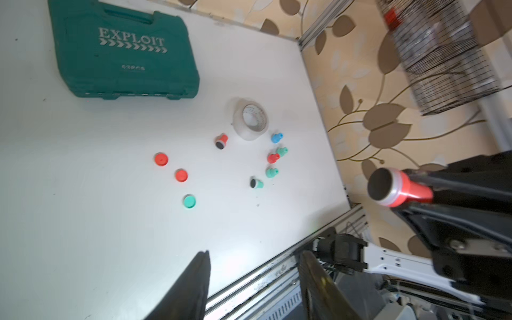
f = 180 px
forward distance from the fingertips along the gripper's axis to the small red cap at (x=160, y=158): 29 cm.
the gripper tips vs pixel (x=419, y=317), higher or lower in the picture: Higher.
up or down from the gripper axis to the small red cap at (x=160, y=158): Down.
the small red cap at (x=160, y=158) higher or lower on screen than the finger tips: Higher.
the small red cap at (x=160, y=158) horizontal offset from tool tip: 21 cm to the left.
